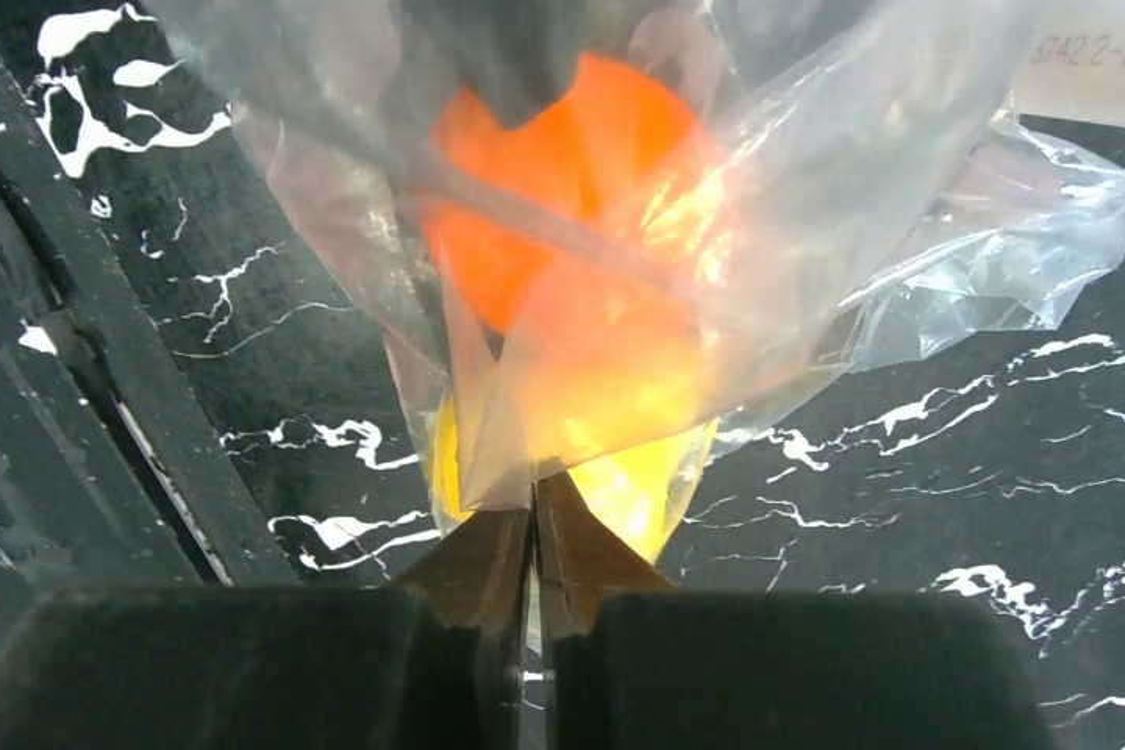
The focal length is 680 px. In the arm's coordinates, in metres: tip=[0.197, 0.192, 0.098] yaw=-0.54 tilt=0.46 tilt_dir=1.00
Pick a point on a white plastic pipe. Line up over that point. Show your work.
White plastic pipe: pixel (1113, 66)
Going straight down, the gripper lands at: (528, 335)
Offset right in the image ≈ 0.165 m
Offset up in the image ≈ 0.083 m
Image right, in the arm's axes = (cos(yaw), sin(yaw)) = (cos(-0.54), sin(-0.54)) = (0.858, -0.514)
Image up, in the arm's axes = (-sin(yaw), cos(yaw)) = (0.514, 0.858)
Move = offset right · image right + offset up · image up = 0.165 · (0.858, -0.514) + 0.083 · (0.514, 0.858) = (0.184, -0.014) m
New position = tip + move = (0.197, 0.192) + (0.184, -0.014) = (0.381, 0.178) m
Distance to move = √(0.184² + (-0.014)²) = 0.185 m
Lined up to begin with (within 0.02 m)? 0.185 ≥ 0.02, so no
